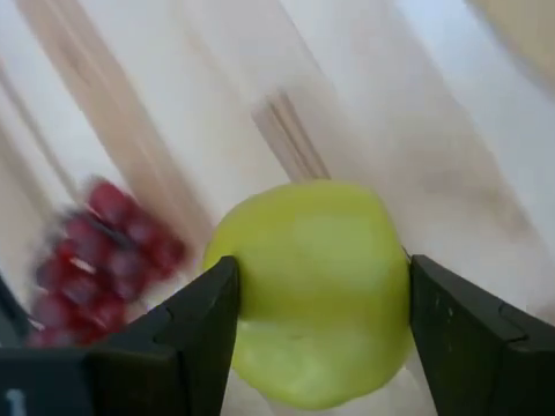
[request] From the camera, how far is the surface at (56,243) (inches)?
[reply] 8.2 in
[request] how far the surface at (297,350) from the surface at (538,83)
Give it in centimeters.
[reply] 15.4 cm
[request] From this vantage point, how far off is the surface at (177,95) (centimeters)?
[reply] 21.6 cm
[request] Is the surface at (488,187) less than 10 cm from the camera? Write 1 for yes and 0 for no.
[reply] 0
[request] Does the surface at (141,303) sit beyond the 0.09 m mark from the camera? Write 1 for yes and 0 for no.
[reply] 1
